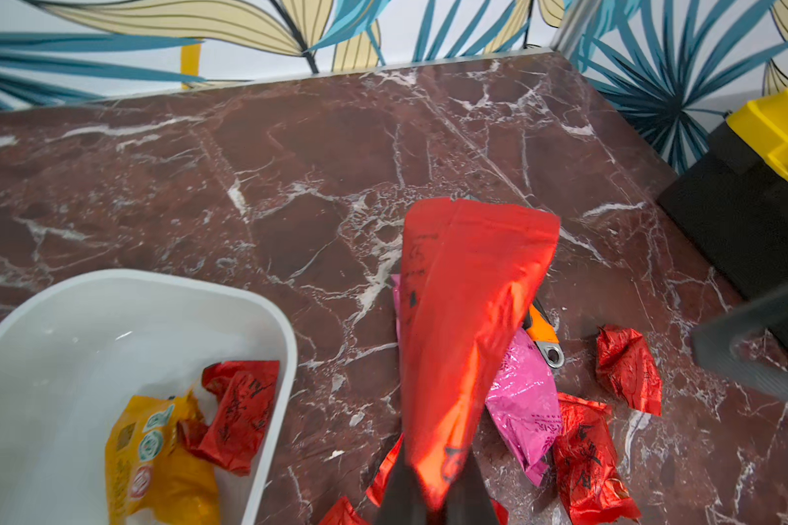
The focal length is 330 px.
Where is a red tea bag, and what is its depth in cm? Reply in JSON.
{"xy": [242, 382], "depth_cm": 23.5}
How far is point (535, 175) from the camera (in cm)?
47.1
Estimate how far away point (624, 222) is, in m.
0.469
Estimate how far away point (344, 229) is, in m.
0.349
